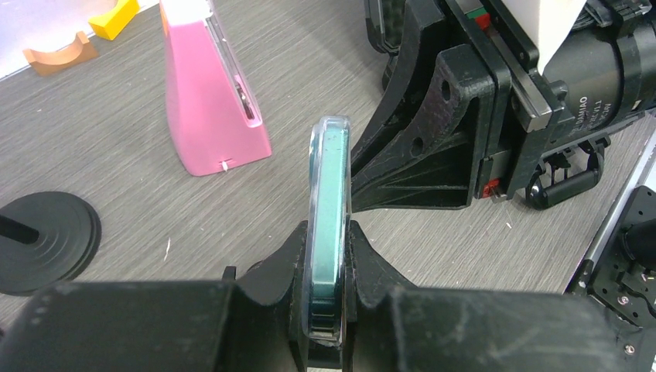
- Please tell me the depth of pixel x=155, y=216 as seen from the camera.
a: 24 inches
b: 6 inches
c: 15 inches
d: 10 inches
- c: 15 inches
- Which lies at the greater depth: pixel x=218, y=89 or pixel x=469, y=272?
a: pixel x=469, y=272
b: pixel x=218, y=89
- a: pixel x=469, y=272
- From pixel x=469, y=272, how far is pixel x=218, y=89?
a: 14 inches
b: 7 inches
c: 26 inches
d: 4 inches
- a: 14 inches
